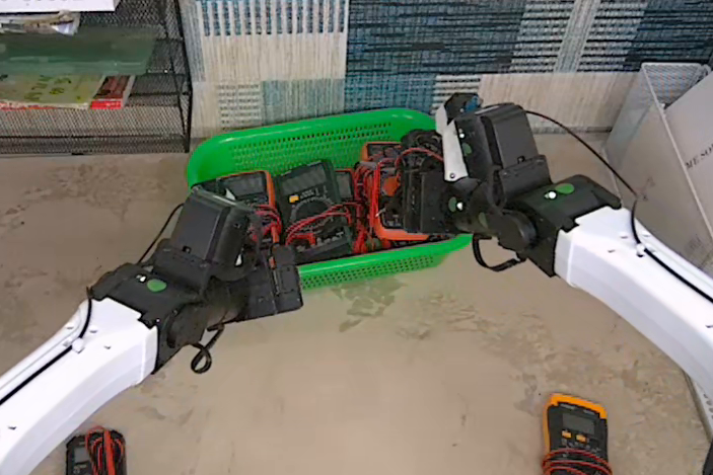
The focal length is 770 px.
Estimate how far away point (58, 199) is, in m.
1.168
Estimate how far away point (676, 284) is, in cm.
55.2
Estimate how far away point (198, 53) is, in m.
1.141
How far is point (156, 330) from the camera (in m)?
0.587
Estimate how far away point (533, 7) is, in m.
1.098
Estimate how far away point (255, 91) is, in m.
1.196
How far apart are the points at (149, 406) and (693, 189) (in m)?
0.720
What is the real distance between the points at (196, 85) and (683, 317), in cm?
82.4
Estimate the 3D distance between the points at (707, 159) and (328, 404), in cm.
58.1
